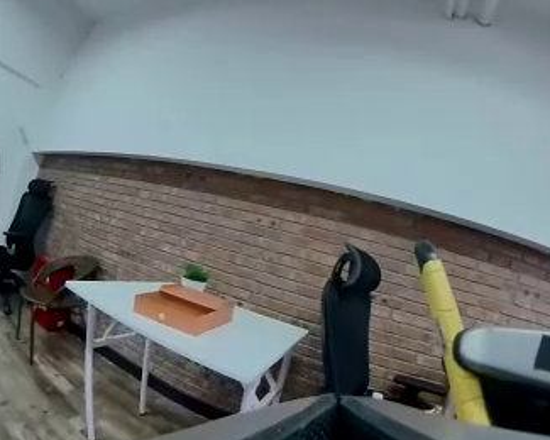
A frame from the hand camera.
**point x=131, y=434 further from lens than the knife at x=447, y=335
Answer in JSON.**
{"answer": true}

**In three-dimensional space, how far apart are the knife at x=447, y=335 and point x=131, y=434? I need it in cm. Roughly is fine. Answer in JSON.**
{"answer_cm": 161}

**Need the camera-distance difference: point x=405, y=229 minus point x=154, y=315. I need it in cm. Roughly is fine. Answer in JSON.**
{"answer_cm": 43}

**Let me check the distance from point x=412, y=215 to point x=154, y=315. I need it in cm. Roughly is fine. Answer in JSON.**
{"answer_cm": 119}

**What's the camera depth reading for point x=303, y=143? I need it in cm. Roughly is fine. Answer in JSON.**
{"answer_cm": 132}

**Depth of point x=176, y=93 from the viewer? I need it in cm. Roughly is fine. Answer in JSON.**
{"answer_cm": 174}

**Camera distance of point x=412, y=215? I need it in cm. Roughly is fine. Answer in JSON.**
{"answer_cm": 118}

